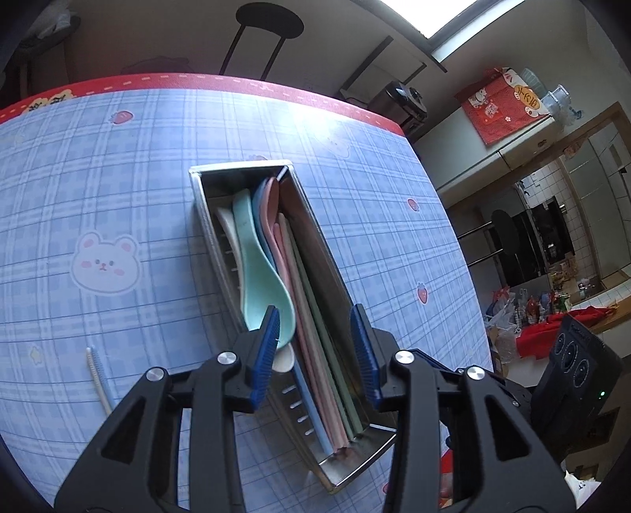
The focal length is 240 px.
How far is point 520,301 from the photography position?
2.166m

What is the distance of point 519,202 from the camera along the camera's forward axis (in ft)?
7.871

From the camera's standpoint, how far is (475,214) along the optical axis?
2658mm

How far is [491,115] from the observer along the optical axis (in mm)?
1096

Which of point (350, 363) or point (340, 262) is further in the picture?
point (340, 262)

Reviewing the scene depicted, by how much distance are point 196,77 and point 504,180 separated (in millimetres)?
2258

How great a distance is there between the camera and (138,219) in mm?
165

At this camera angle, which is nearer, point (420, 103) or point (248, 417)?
point (248, 417)

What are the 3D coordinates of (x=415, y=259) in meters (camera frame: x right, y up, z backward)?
(0.148, -0.008, -0.341)

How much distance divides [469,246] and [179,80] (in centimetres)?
282.6

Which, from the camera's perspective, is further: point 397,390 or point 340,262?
point 340,262

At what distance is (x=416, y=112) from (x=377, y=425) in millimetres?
1235

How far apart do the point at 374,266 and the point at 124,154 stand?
1.011ft

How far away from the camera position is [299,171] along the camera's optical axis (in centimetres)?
28.0

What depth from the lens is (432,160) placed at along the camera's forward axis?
1567 mm

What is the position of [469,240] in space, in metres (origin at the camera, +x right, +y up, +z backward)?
(1.756, 0.142, -2.377)

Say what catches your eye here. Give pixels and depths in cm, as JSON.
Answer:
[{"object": "teal spoon", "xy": [258, 272], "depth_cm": 17.7}, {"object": "tray", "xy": [241, 169], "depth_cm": 19.1}, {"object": "table", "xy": [118, 190], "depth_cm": 16.0}]

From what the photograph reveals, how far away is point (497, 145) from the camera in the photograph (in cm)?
113.7
